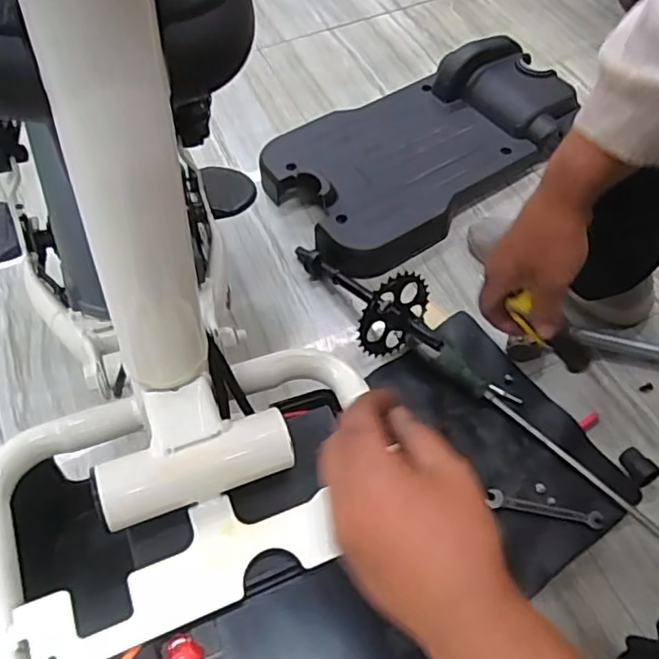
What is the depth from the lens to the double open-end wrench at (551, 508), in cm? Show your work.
Opposite edges: (486, 498), (602, 524)
Real size across the view ≈ 12.3 cm
Apparent size = √((602 - 486)² + (524 - 498)²) = 119 px
Focal length ≈ 600 px
Distance from the camera = focal length × real size / apparent size = 600 × 12.3 / 119 = 62.0 cm
